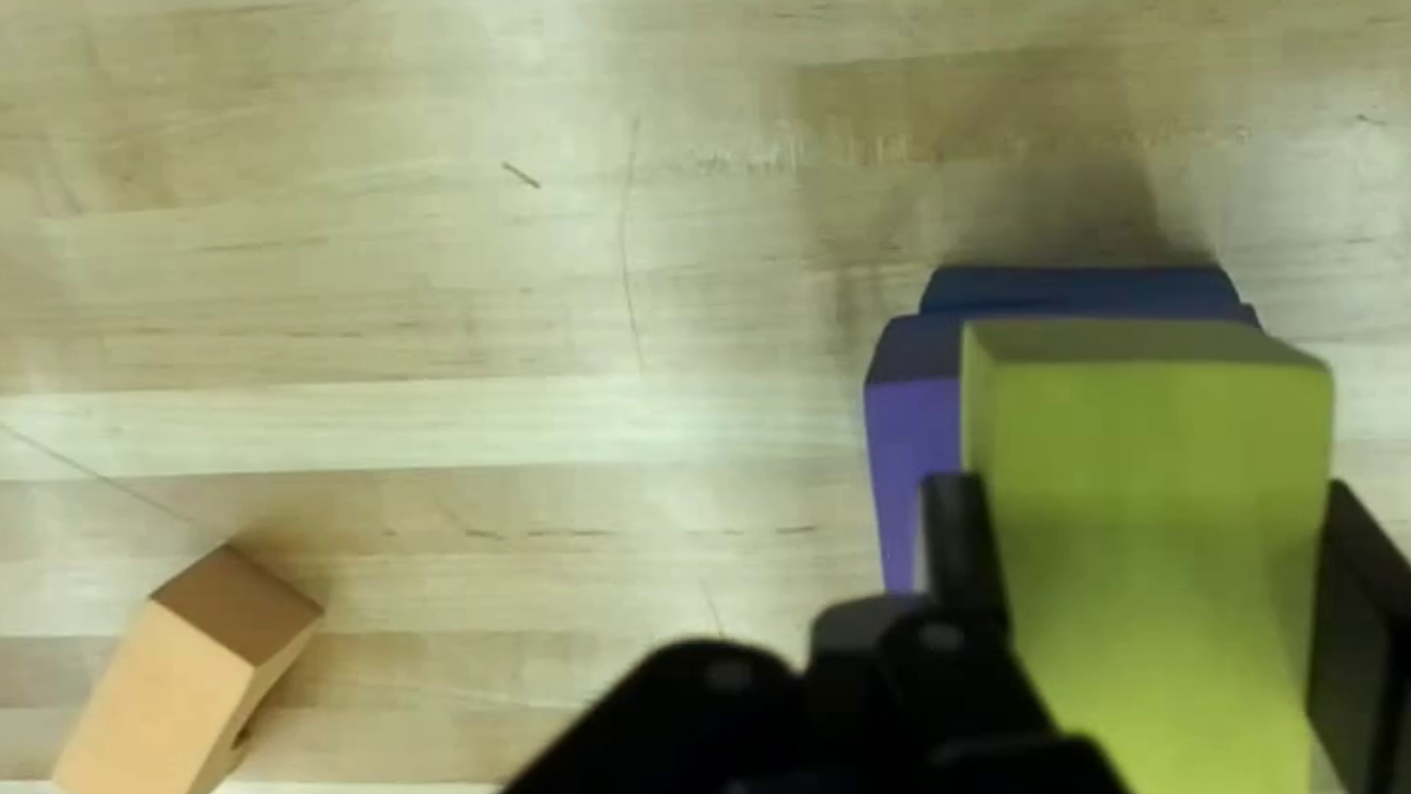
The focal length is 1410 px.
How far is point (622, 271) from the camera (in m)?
0.38
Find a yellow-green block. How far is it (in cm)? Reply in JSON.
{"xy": [1147, 422], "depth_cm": 15.3}
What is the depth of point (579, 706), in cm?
42.3
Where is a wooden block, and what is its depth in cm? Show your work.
Location: (219, 633)
Edges: (115, 651), (245, 729)
Apparent size = sqrt((245 - 115)**2 + (729 - 651)**2) = 152 px
Real size ~ 4.2 cm
Depth = focal length * real size / apparent size = 1410 * 4.2 / 152 = 39.0 cm
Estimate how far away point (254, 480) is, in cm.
41.4
